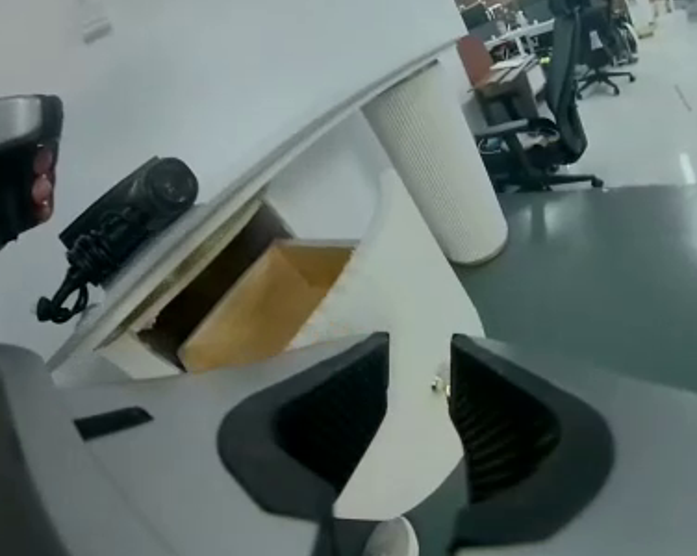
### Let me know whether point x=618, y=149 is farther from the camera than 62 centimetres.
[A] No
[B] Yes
B

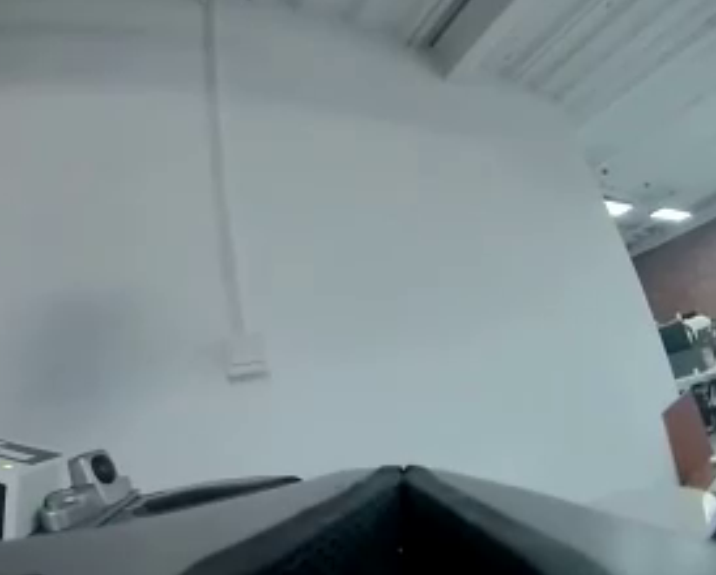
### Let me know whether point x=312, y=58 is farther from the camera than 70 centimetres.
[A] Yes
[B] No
A

